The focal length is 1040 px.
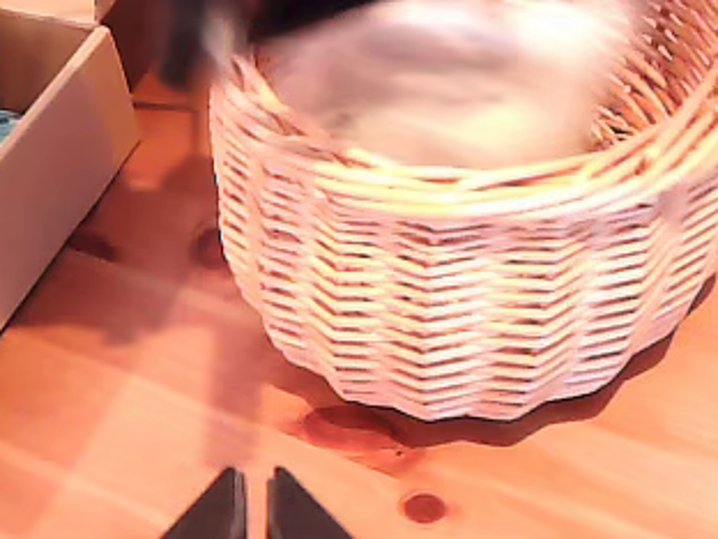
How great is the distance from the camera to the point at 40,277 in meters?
0.436

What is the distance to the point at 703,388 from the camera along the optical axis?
15.12 inches

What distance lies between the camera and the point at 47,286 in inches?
17.16

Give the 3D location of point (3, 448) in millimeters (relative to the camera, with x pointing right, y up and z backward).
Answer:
(-135, -68, -385)

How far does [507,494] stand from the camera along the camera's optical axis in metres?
0.361

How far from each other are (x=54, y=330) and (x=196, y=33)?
0.232 meters

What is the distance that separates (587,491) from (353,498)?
0.257 ft

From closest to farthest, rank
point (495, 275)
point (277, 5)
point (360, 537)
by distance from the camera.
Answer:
point (277, 5), point (495, 275), point (360, 537)

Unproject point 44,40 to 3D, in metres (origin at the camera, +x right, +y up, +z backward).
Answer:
(-0.141, 0.103, -0.458)

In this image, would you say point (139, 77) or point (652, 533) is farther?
point (139, 77)

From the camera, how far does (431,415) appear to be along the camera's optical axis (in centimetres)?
35.4

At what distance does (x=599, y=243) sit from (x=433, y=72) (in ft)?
0.287

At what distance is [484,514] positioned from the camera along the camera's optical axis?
1.172 ft

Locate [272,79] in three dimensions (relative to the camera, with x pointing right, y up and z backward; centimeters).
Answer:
(-2.8, 6.2, -34.0)

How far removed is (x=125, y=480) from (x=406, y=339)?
12.3cm

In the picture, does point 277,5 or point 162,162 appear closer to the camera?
point 277,5

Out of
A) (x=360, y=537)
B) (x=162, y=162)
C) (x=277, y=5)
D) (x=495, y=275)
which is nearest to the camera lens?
(x=277, y=5)

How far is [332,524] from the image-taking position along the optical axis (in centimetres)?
11.1

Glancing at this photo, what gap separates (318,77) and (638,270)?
0.118 m

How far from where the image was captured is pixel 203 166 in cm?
47.6

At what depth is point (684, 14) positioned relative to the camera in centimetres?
40.3

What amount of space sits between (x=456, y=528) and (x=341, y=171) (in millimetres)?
134

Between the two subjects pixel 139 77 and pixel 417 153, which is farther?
pixel 139 77
